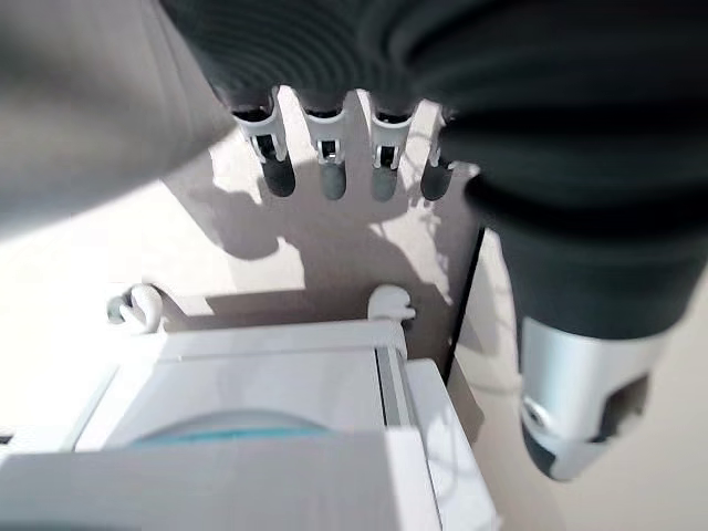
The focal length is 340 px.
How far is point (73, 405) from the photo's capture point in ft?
1.912

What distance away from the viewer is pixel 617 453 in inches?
15.81

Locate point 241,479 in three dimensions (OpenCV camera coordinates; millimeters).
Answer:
(-65, 116, 210)

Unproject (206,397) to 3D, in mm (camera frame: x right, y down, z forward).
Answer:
(-233, 175, 563)

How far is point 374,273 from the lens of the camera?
74.4 centimetres

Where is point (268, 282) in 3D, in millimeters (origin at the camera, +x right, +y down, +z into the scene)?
(-179, -21, 766)

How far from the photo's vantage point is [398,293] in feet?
2.455

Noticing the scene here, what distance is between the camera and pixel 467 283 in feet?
2.442

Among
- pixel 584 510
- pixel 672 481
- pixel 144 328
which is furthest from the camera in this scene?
pixel 144 328

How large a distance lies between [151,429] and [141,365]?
16.5 centimetres

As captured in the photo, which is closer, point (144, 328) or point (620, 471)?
point (620, 471)

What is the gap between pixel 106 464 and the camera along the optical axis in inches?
8.75

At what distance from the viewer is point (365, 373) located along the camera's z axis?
0.590m

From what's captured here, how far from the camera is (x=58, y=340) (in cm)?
86.8

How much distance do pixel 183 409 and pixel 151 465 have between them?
1.181 ft

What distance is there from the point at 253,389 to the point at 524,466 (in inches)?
19.57

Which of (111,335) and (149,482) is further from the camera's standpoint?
(111,335)

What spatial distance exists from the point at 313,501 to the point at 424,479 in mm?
67

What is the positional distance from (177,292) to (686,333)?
2.787 ft

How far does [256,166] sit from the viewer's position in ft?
2.104

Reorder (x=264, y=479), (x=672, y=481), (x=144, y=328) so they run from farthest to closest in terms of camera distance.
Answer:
(x=144, y=328) → (x=672, y=481) → (x=264, y=479)

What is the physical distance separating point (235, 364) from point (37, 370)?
2.280ft

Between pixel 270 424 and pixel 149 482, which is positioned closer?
pixel 149 482
